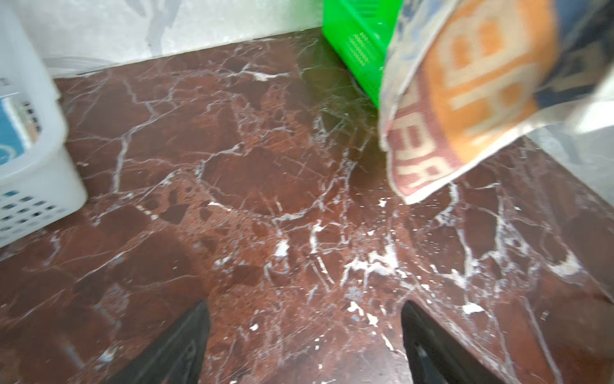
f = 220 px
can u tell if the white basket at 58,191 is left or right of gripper left
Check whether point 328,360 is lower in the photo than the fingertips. yes
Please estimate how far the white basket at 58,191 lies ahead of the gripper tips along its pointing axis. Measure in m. 0.114
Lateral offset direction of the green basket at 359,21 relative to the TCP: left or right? right
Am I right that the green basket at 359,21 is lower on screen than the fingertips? no
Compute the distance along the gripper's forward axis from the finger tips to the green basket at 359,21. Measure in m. 0.354
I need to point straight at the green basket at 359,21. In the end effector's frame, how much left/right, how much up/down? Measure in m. 0.090 right; 0.159 up
